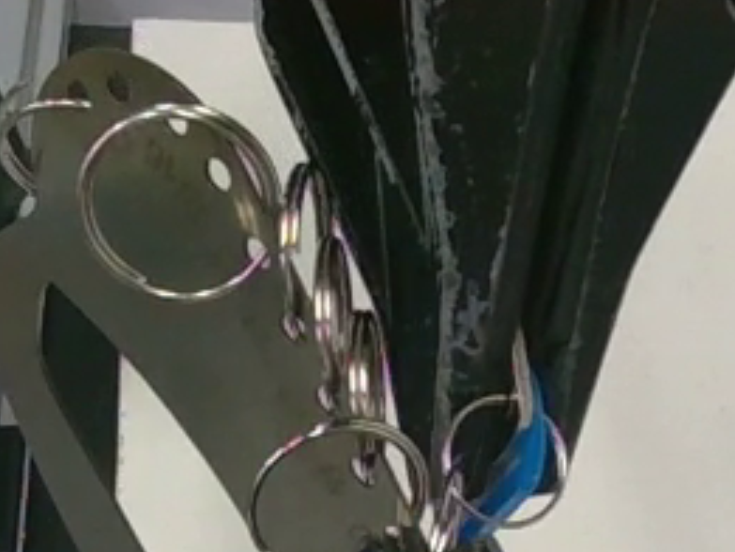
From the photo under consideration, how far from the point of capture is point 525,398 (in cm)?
15.9

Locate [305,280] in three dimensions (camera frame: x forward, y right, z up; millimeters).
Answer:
(159, -8, -1)

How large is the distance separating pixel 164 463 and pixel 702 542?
0.721 feet

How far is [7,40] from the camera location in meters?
0.68

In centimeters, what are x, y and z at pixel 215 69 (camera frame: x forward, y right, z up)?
(67.8, -8.0, 10.9)

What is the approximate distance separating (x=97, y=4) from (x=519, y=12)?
26.33 inches

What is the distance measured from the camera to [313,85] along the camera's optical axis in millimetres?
182

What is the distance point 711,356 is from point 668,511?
95mm

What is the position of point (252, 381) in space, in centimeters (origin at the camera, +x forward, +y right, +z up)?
(15.4, -1.4, -1.4)

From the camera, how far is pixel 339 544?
153 millimetres

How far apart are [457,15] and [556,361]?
5.0 cm

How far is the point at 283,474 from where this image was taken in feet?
0.50

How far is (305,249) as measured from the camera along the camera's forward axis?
0.16 metres

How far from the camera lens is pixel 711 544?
1.567ft

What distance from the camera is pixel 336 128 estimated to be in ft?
0.59

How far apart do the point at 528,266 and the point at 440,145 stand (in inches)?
0.84

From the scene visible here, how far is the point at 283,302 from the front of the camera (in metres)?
0.15

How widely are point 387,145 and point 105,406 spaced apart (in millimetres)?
365
